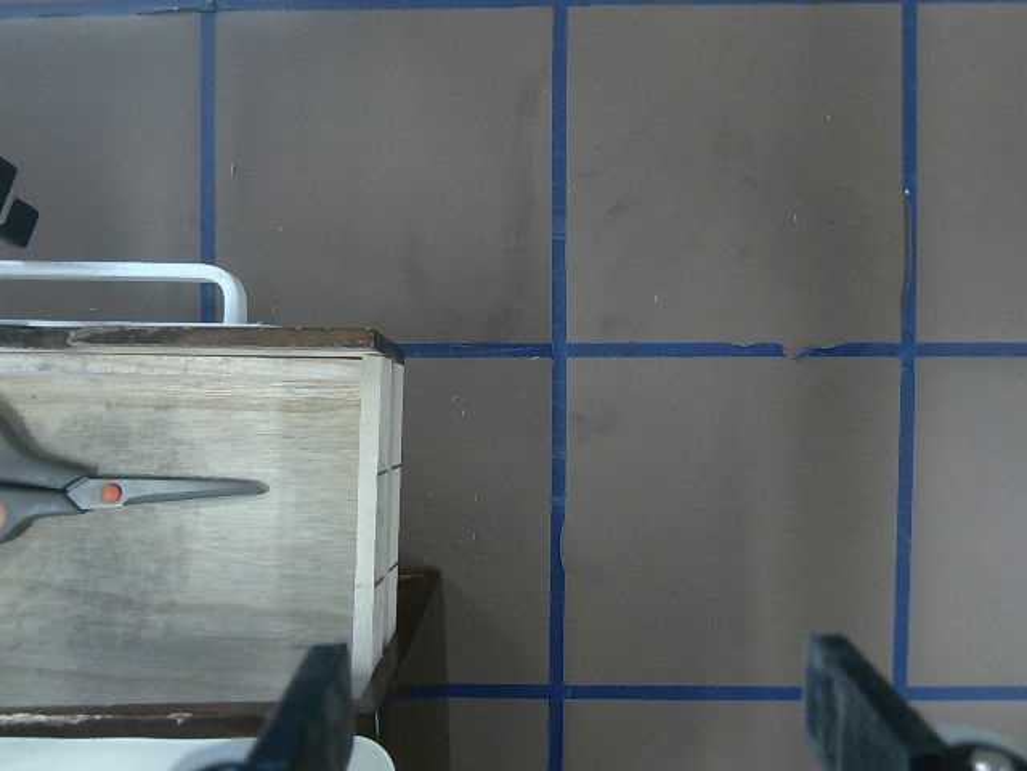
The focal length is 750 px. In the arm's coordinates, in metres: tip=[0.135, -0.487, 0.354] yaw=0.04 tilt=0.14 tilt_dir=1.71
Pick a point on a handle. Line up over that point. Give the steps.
Handle: pixel (12, 269)
Where the gripper would land: (546, 488)
Error right in the picture ~ -0.273 m
Error up in the picture ~ 0.132 m
Picture right, in the arm's axes = (cos(yaw), sin(yaw)) = (cos(0.04), sin(0.04)) = (0.999, 0.040)
Picture up, in the arm's axes = (-sin(yaw), cos(yaw)) = (-0.040, 0.999)
Move = error right * picture right + error up * picture up = -0.273 * (0.999, 0.040) + 0.132 * (-0.040, 0.999) = (-0.278, 0.121) m
Target = tip + move = (0.135, -0.487) + (-0.278, 0.121) = (-0.143, -0.366) m
Distance to move = sqrt((-0.278)**2 + 0.121**2) = 0.303 m
Lined up to begin with (within 0.02 m)? 0.303 >= 0.02, so no
